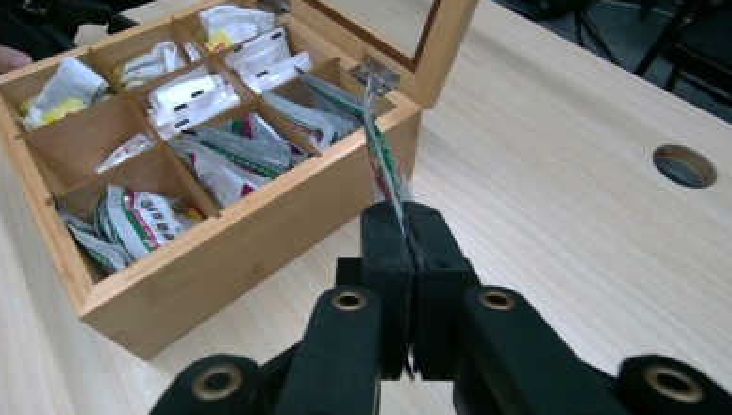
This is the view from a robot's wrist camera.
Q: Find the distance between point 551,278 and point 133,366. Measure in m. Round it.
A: 0.28 meters
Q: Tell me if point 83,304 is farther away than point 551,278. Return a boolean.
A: False
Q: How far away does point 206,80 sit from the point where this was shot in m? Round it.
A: 0.32 meters
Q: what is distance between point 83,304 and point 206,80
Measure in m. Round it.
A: 0.19 meters
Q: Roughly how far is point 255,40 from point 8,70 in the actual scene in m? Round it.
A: 0.21 meters
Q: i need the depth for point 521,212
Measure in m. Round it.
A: 0.32 meters
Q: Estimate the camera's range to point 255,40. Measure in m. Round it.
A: 0.33 meters
